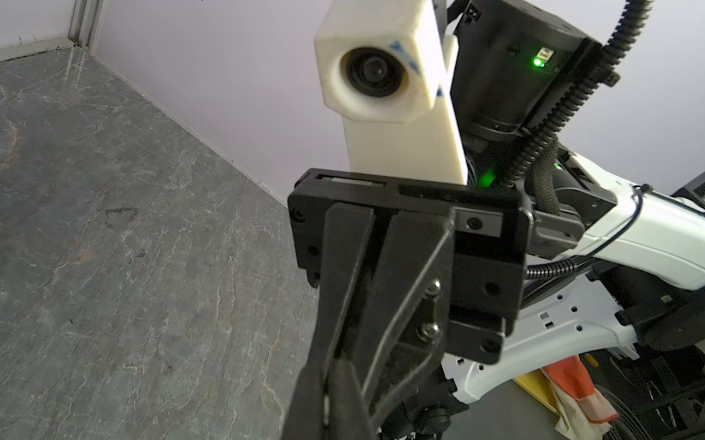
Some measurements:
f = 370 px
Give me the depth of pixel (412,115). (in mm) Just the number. 116
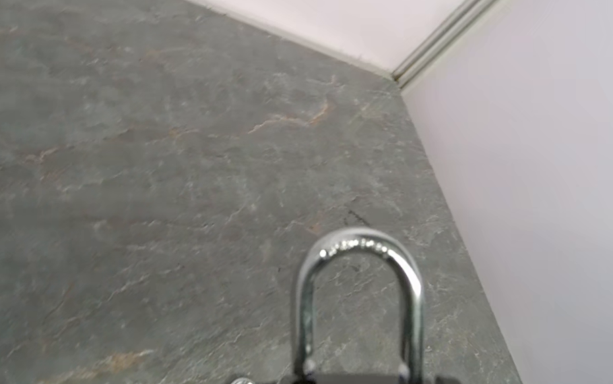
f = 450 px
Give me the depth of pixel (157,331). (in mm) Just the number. 375
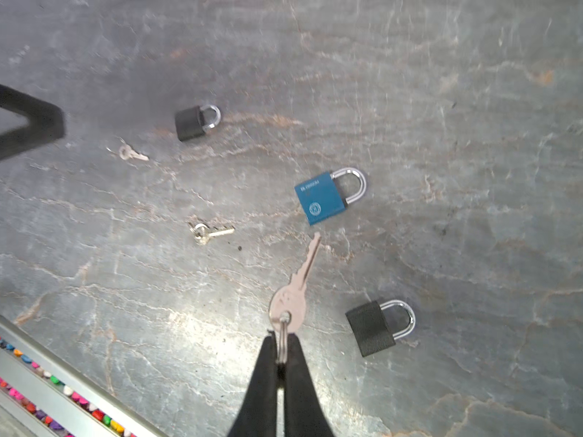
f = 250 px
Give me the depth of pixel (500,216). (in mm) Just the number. 214
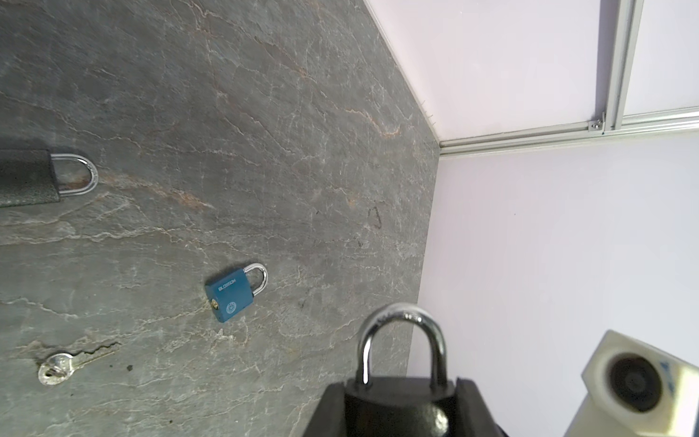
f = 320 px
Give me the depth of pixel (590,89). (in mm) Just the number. 593
